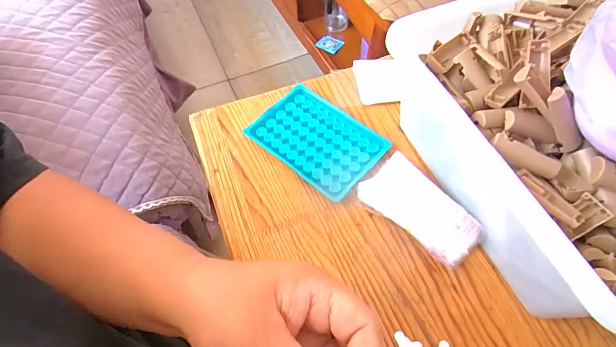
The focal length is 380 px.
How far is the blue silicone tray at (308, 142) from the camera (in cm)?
40.3
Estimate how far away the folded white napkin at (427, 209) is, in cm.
34.8
